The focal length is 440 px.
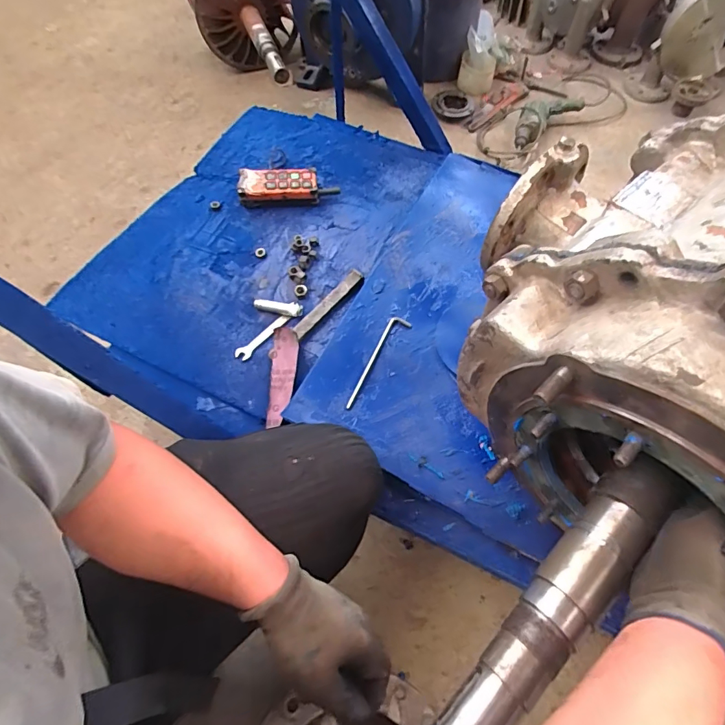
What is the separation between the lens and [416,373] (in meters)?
0.733

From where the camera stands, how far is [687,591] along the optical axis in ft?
1.038

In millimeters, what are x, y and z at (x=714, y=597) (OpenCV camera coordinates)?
(252, 167, 311)

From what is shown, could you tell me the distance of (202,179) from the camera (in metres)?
0.959

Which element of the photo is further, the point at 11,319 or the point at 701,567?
the point at 11,319

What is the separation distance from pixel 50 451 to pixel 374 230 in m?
0.668

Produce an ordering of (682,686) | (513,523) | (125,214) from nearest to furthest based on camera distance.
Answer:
(682,686) < (513,523) < (125,214)

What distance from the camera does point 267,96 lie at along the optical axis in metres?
1.452

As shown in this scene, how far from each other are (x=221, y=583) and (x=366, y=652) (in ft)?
0.492

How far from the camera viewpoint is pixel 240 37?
1.338m

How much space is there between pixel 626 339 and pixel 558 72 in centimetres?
160.8

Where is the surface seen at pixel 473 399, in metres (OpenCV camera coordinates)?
(0.136, 0.044, 0.529)

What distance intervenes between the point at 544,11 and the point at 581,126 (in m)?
0.574

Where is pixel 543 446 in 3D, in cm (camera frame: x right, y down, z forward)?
(20.4, 9.3, 48.8)

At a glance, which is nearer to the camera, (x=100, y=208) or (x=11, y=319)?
(x=11, y=319)

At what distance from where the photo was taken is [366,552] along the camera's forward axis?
82.6 cm

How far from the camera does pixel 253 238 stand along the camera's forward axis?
34.02 inches

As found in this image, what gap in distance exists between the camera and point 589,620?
14.14 inches

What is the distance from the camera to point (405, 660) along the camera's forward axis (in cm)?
75.3

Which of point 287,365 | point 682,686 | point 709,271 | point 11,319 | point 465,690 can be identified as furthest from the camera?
point 287,365

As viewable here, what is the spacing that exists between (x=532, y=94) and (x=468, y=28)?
0.306m

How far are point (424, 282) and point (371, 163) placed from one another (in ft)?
1.157

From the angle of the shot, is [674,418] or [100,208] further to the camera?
[100,208]
